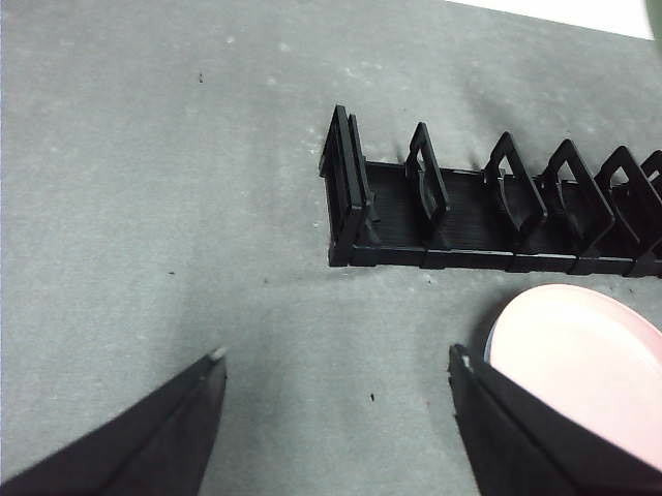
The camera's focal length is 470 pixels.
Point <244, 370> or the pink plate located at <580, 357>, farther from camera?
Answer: pink plate located at <580, 357>
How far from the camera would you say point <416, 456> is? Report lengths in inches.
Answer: 12.8
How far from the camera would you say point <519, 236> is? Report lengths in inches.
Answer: 16.7
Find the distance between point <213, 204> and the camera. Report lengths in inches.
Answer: 16.3
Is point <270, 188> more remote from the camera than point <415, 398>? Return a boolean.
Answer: true
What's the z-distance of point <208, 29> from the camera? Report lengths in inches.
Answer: 22.2
